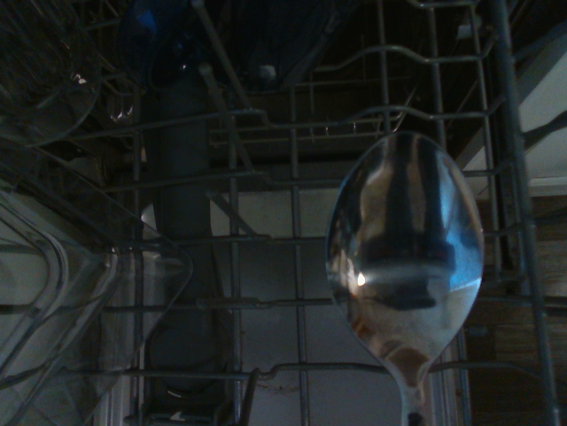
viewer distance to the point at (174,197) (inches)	10.5
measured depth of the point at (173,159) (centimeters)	26.6
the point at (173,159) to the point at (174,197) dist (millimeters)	19
